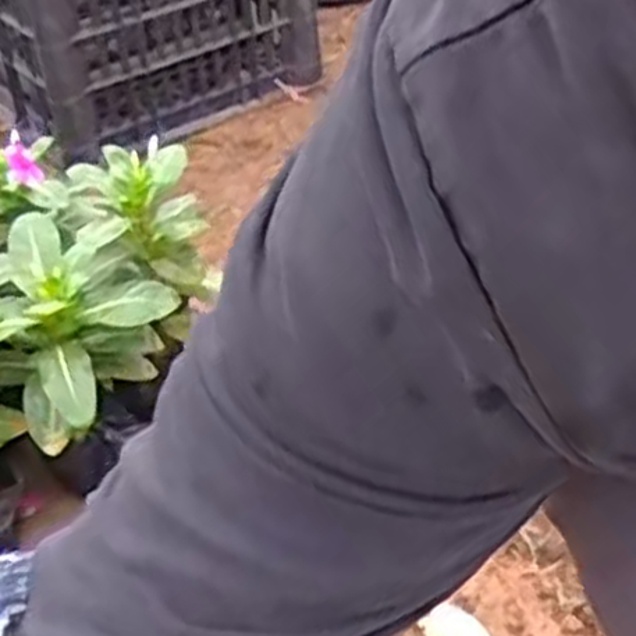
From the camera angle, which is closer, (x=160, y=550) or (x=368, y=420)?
(x=368, y=420)

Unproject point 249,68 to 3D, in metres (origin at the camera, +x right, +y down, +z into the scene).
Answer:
(-0.078, -0.283, 1.180)

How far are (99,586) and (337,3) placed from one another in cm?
120.1

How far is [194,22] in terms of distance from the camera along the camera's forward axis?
1.14 m

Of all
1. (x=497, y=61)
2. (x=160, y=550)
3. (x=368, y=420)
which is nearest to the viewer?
(x=497, y=61)

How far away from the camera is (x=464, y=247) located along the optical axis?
0.617ft

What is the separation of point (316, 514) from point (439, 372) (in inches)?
2.01

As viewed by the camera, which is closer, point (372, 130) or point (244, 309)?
point (372, 130)

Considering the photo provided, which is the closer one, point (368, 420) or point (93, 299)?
point (368, 420)

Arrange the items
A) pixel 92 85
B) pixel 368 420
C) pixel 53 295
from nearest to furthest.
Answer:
1. pixel 368 420
2. pixel 53 295
3. pixel 92 85

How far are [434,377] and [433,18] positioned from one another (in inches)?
2.65

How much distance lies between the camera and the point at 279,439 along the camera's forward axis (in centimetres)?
23.0

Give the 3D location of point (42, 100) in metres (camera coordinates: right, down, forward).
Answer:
(-0.297, -0.234, 1.109)

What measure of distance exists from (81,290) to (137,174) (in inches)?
4.16

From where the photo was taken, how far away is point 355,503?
0.753 feet

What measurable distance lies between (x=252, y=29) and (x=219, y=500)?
3.285ft

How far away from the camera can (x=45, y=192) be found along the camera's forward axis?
0.76 m

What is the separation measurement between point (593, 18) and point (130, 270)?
22.89 inches

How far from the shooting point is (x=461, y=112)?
0.19 m

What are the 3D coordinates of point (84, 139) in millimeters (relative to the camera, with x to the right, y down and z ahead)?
(-242, -185, 1069)

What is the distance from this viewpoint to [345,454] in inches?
8.83

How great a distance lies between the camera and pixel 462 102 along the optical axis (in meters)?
0.19

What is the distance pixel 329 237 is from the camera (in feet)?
0.70
